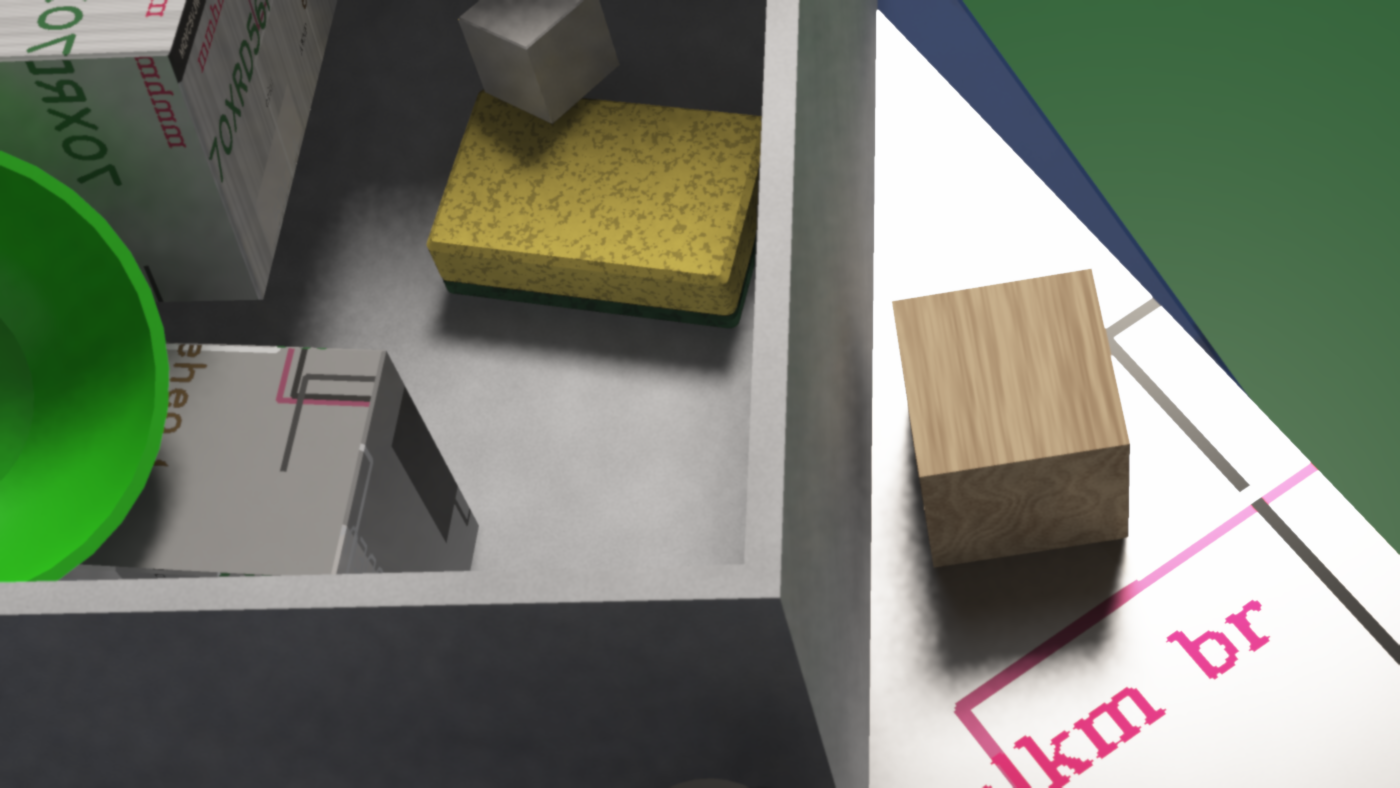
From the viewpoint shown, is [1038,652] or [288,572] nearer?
[288,572]

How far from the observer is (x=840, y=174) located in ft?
1.78

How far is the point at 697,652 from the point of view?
0.42 m

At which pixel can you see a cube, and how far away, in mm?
(1015, 417), 547 mm

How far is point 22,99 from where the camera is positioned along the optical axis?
20.38 inches

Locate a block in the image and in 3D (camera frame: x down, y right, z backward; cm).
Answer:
[539,51], at (-9.2, -4.3, -61.8)

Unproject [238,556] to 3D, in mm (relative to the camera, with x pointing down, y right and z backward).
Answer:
(36, -102, -508)

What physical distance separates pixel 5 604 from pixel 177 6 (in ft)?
0.51

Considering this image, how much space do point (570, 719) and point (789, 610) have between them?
0.06 m

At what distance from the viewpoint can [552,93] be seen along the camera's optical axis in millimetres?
629

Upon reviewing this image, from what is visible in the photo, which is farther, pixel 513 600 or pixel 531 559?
pixel 531 559

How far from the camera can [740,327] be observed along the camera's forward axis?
2.057 ft

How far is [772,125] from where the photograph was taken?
451 mm

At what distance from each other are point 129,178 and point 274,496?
85 millimetres

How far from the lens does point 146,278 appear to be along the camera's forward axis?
22.13 inches

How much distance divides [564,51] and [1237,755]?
25.5 centimetres

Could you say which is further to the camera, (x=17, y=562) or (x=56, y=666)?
(x=17, y=562)

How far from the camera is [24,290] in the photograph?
52.8 centimetres

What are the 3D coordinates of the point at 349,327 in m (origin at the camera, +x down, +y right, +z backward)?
(-0.019, -0.099, -0.647)
